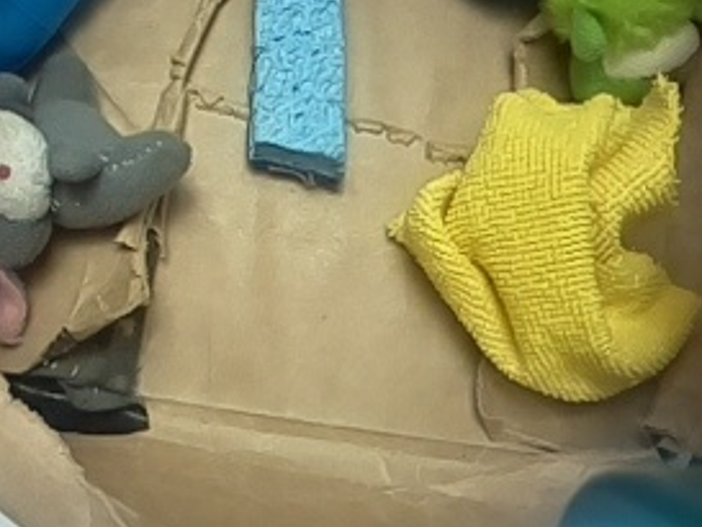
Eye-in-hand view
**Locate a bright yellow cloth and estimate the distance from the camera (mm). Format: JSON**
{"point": [556, 245], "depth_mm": 225}

